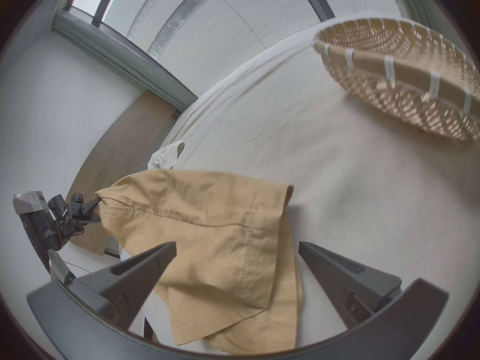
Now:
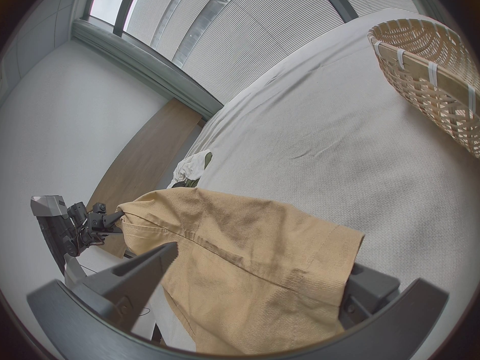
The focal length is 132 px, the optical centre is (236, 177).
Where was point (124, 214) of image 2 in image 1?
[100, 199]
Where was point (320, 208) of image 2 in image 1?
[265, 176]
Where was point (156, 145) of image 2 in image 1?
[130, 138]
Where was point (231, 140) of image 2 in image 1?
[201, 130]
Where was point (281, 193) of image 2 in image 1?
[237, 169]
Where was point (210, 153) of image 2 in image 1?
[183, 144]
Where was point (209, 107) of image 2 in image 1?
[183, 100]
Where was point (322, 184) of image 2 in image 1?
[267, 158]
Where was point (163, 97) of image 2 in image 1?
[138, 89]
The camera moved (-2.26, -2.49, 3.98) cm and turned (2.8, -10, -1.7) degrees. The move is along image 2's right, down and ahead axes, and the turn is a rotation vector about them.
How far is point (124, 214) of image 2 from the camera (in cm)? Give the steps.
In image 1: (100, 199)
Lens distortion: too large to triangulate
Estimated depth ≈ 23.1 cm
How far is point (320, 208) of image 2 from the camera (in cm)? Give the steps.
In image 1: (265, 176)
Lens distortion: too large to triangulate
Estimated depth ≈ 12.6 cm
